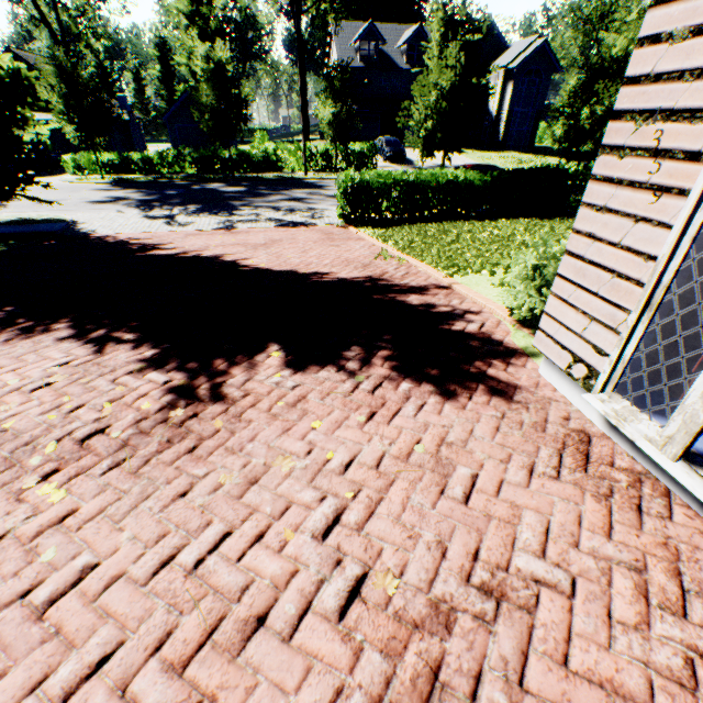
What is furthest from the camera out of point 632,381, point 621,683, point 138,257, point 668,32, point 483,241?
point 483,241

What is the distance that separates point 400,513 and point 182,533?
1397mm

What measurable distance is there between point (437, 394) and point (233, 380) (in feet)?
6.81

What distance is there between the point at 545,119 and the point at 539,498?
300 ft

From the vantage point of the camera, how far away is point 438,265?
24.0 feet

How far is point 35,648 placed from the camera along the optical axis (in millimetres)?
1717

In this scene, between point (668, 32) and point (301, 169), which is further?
point (301, 169)

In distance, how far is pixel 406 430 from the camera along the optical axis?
9.87ft

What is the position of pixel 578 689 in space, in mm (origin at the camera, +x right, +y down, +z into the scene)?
(1023, 1524, 1586)

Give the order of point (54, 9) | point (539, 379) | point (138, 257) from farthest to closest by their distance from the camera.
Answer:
point (54, 9), point (138, 257), point (539, 379)

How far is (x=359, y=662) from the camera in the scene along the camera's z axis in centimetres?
167

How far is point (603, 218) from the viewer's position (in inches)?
105

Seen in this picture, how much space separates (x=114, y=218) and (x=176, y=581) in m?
16.2

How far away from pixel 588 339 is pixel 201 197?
779 inches

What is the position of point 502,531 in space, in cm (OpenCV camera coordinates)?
(96, 114, 223)

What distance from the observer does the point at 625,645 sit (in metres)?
1.72

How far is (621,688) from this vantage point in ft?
5.21

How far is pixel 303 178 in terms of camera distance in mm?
23812

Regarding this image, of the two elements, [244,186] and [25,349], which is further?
[244,186]

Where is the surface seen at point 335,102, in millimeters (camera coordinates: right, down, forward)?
(-1020, -15926, 22500)

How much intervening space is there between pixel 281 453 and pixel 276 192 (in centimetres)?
1965

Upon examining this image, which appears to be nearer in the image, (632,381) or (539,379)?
(632,381)

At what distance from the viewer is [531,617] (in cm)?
182
